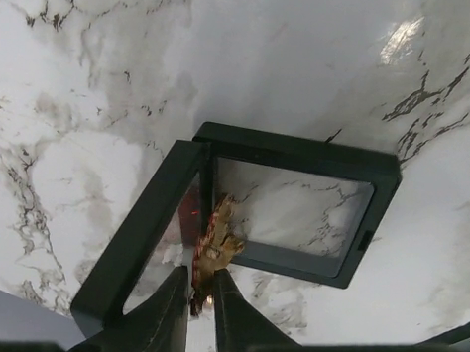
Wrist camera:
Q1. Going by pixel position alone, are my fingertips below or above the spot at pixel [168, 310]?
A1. above

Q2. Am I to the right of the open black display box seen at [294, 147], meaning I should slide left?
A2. no

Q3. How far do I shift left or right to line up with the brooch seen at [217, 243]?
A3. 0.006 m right

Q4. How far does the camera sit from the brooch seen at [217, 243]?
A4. about 0.157 m

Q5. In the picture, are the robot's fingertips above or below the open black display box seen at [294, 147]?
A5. below

